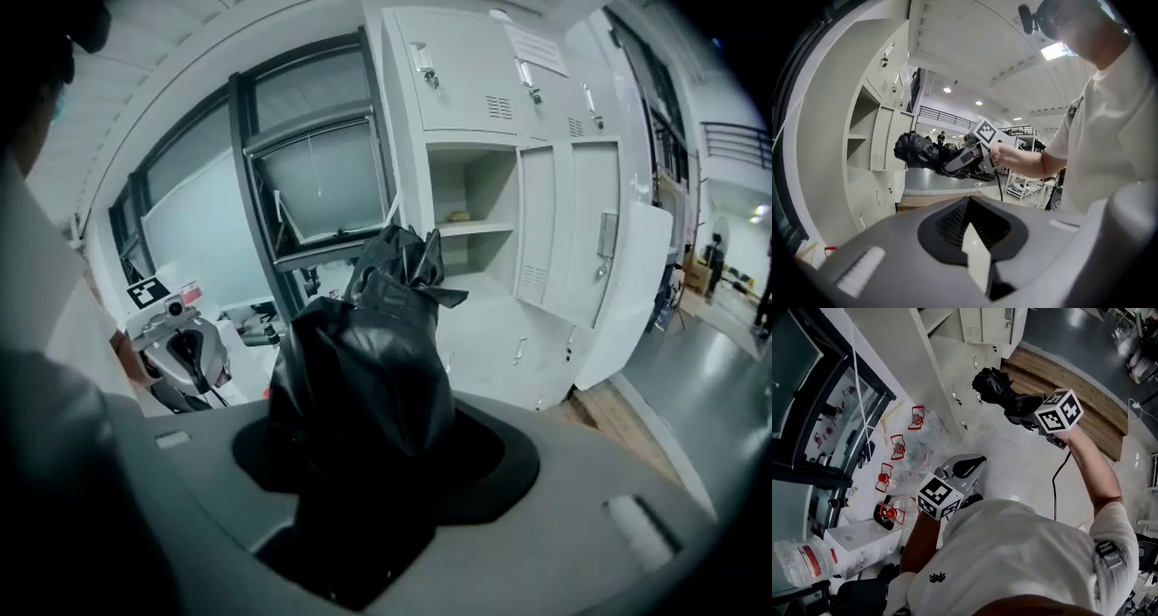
Comparing pixel [333, 153] and pixel [263, 362], the more distant object is pixel [263, 362].
Judging by eye, pixel [270, 283] is 115.9 centimetres from the camera.
The distance of pixel [514, 364] from pixel [252, 387] is about 156.2 centimetres.
Judging by eye, pixel [519, 323] is 54.0 centimetres from the camera.
Looking through the camera, pixel [531, 190] is about 34.2 centimetres away.
Pixel [514, 364] sits 62.4 centimetres from the camera.
The depth of pixel [252, 387] is 103.8 centimetres.
